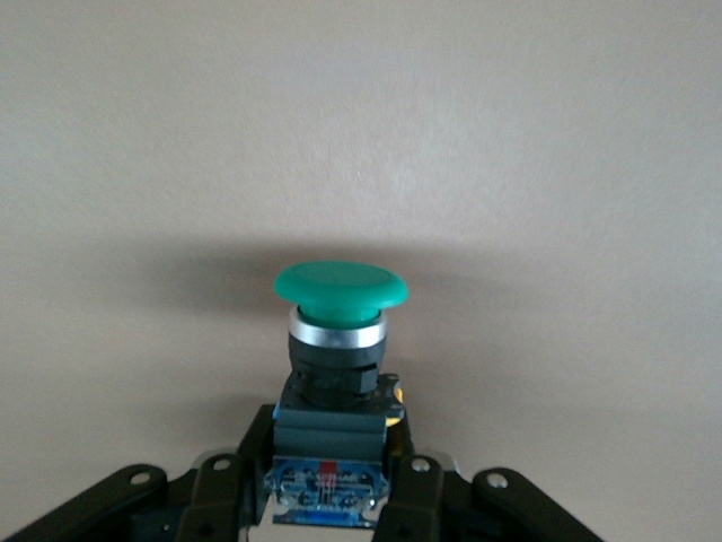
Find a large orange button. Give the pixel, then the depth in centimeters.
Not found.

